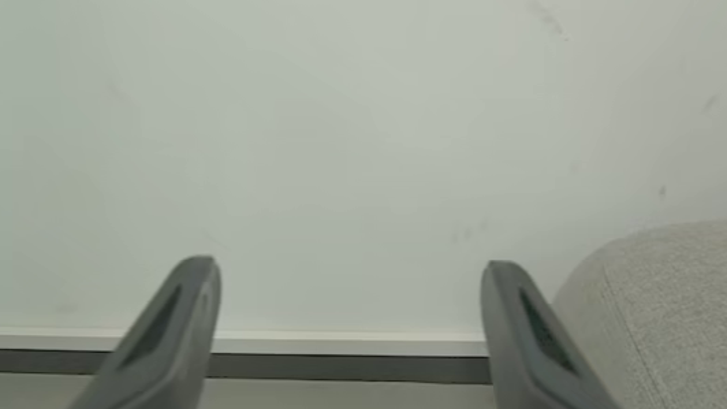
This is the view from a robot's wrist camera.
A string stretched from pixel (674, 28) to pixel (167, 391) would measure 64.0 cm.
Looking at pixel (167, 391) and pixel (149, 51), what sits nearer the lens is pixel (167, 391).
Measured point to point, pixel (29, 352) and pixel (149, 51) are 43.7 cm apart.
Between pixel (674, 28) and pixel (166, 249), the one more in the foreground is pixel (674, 28).
